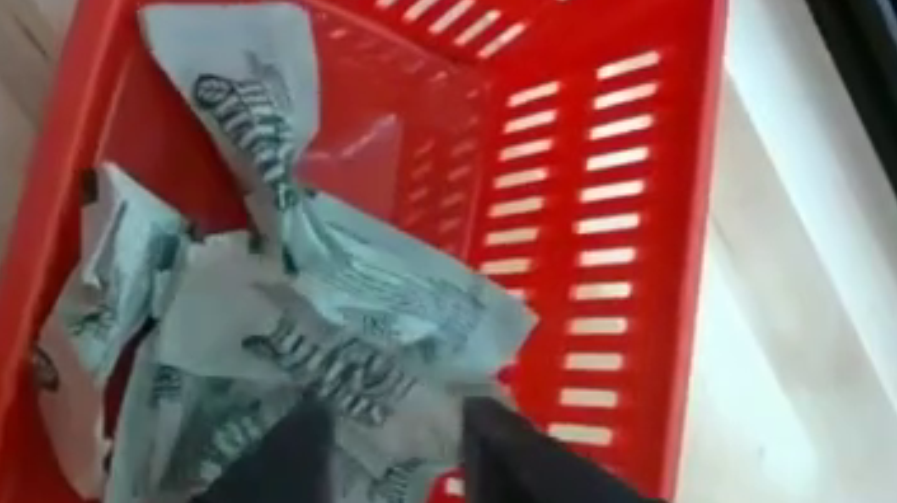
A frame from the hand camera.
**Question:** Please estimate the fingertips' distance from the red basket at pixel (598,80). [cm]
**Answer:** 10.5

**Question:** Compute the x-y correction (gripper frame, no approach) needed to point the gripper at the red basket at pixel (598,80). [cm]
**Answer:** 4.5 to the right, 3.7 up

